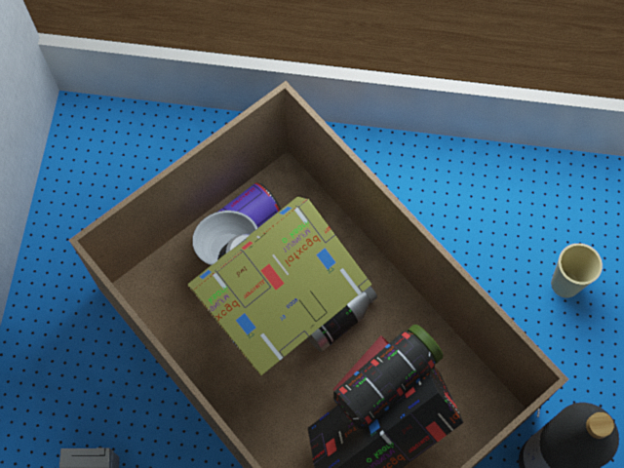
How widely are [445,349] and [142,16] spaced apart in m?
1.702

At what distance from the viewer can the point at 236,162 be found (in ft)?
5.340

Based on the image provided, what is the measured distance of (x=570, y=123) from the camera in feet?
5.449

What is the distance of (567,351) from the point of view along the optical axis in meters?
1.619

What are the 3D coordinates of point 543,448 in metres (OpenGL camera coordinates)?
(0.316, -0.293, -1.391)

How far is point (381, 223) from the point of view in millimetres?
1579

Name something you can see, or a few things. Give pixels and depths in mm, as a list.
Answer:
- bowl (219, 233): 1615 mm
- box (280, 284): 1436 mm

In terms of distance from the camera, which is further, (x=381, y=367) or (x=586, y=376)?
(x=586, y=376)

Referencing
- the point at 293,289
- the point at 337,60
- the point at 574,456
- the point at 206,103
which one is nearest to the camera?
the point at 574,456

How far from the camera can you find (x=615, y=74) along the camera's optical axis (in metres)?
2.873

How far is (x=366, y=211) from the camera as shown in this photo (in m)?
1.602

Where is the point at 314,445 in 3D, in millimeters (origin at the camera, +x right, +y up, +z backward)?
(4, -304, -1470)

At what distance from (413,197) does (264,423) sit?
452mm

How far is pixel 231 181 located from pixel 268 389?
1.130 feet

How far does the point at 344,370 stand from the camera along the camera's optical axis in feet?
5.260

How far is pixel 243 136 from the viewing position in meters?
1.569

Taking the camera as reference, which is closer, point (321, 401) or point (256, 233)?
point (256, 233)

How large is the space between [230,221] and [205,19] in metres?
1.462
